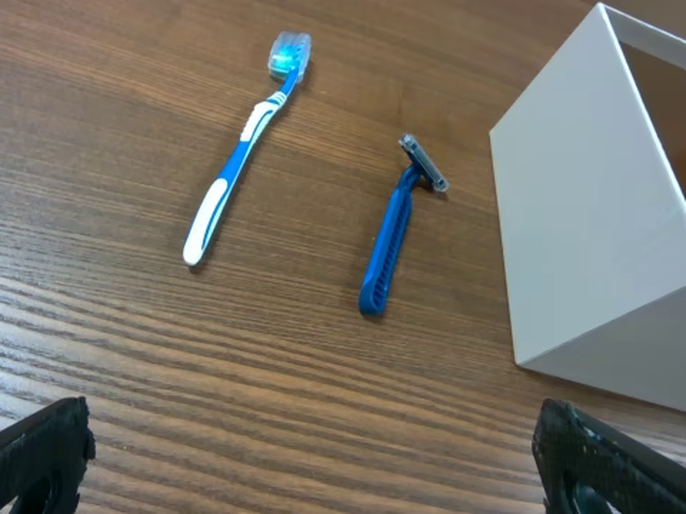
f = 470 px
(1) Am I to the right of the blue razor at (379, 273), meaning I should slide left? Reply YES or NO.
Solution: NO
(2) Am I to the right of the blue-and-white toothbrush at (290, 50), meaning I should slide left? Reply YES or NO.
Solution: YES
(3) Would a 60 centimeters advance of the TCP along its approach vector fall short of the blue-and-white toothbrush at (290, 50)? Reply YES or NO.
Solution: NO
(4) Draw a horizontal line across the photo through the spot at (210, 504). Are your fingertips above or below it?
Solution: In the photo, the fingertips are above the spot at (210, 504).
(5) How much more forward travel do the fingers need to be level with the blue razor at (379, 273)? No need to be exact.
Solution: 0.13 meters in the pointing direction.
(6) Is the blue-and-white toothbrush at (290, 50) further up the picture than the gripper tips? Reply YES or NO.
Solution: YES.
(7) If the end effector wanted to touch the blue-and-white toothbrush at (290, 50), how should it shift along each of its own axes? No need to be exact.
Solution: It's 0.02 meters to the left, 0.06 meters up and 0.26 meters forward in the gripper's frame.
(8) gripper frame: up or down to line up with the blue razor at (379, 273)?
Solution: For pointing at the blue razor at (379, 273), the required vertical shift in gripper coordinates is down.
